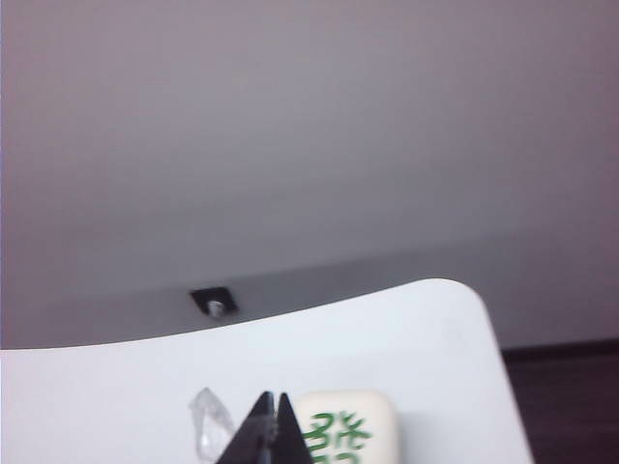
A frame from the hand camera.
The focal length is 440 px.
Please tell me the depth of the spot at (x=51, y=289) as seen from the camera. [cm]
98.6 centimetres
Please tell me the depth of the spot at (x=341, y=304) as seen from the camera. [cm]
49.3 centimetres
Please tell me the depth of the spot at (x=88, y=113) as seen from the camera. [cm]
68.3 centimetres
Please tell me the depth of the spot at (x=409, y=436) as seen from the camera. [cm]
36.9 centimetres
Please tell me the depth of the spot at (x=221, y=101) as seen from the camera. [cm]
65.8 centimetres
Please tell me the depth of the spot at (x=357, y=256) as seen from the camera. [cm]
87.2 centimetres
